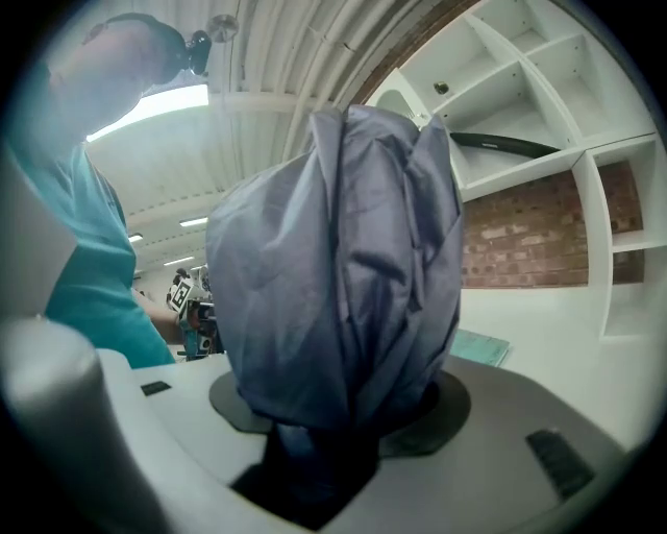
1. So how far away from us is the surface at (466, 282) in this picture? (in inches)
About 27 inches.
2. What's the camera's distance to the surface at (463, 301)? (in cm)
Approximately 65 centimeters.
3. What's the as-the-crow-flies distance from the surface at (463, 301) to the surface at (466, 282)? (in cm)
Just about 12 centimeters.
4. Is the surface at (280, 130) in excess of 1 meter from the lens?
yes
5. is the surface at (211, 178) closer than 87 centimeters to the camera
no
